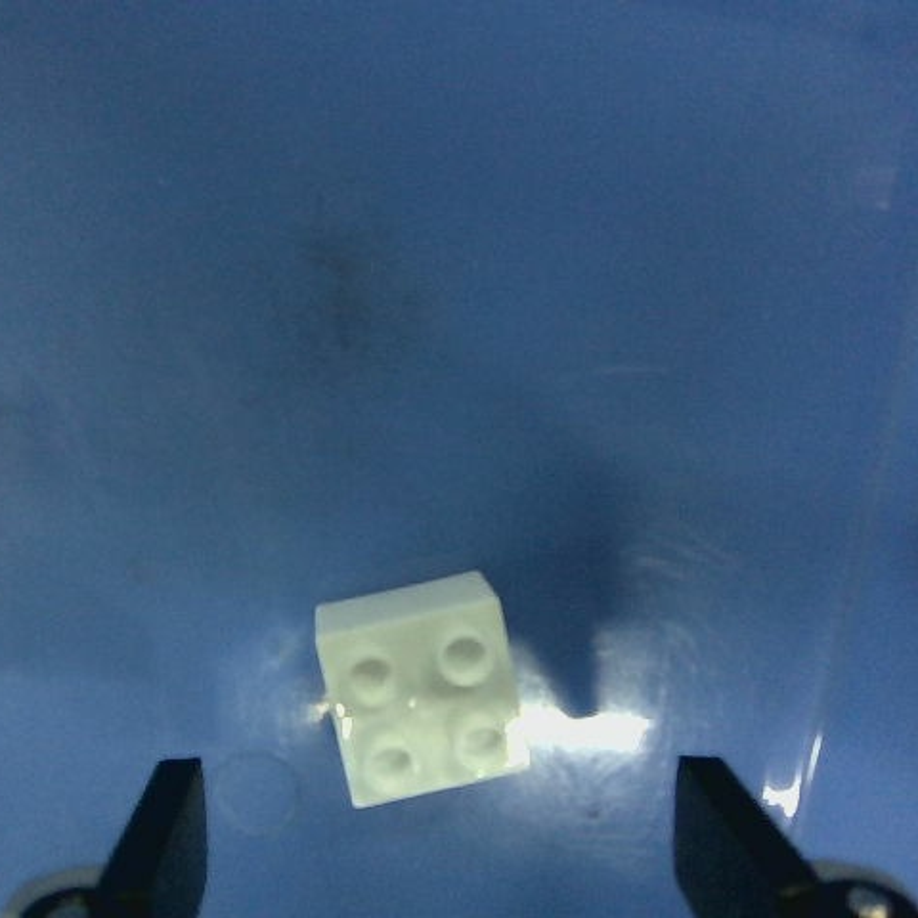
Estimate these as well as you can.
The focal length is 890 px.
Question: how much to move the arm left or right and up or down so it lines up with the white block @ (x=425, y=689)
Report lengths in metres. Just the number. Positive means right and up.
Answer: (0.00, 0.02)

